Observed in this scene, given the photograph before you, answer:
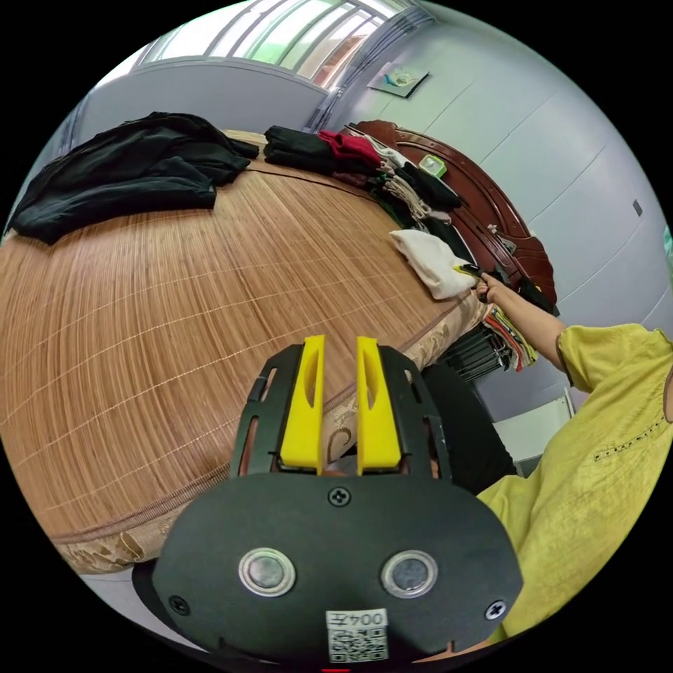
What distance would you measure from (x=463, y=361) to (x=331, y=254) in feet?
3.996

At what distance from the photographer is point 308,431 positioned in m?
0.070

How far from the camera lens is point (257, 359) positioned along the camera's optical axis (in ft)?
0.784

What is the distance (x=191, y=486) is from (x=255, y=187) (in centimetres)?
69.4

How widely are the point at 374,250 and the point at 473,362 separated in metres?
1.061

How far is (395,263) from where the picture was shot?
59.7 cm

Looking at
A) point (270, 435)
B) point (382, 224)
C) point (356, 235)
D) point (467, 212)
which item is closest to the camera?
point (270, 435)

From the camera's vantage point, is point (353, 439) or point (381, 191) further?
point (381, 191)

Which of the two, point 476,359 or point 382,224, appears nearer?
point 382,224

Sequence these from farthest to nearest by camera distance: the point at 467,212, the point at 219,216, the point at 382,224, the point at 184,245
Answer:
1. the point at 467,212
2. the point at 382,224
3. the point at 219,216
4. the point at 184,245

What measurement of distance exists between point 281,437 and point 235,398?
16.6 cm

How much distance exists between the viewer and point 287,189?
52.7 centimetres

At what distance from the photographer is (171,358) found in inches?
7.11

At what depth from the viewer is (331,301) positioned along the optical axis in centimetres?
36.0

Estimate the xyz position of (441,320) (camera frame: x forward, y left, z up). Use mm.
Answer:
(560, -318, 73)

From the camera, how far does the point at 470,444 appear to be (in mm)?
311

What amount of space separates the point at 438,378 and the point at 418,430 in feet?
1.332

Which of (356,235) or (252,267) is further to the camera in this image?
(356,235)

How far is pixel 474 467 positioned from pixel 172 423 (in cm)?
47.3

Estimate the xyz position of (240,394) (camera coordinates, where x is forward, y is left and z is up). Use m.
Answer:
(0.207, 0.113, -0.058)

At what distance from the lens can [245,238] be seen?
0.331 metres

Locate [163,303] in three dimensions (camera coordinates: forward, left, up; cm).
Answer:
(20.0, 23.4, 5.3)

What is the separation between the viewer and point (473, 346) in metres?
1.098
